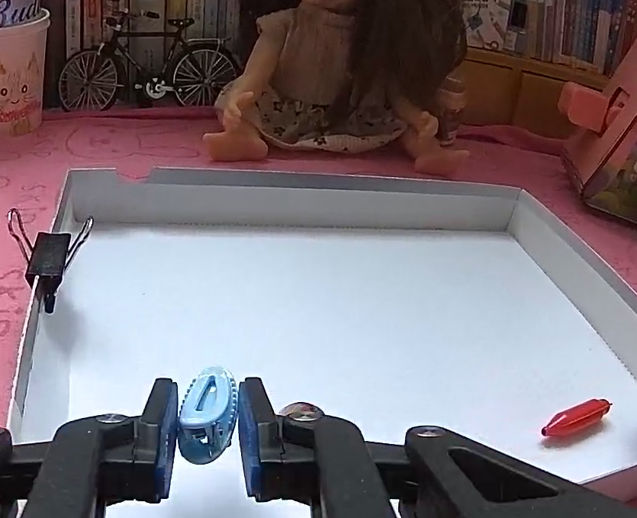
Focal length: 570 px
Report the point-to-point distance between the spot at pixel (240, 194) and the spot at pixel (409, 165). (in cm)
approx. 19.4 centimeters
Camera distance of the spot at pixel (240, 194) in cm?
approx. 32.5 centimeters
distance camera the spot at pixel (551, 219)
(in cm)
approx. 35.4 centimeters
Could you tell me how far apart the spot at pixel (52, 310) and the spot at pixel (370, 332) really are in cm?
approx. 14.5 centimeters
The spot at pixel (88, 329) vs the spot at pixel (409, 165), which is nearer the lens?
the spot at pixel (88, 329)
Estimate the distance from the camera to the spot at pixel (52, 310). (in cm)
approx. 21.6 centimeters
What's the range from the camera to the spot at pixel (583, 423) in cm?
approx. 22.9 centimeters
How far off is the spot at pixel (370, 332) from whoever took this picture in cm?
approx. 27.0 centimeters
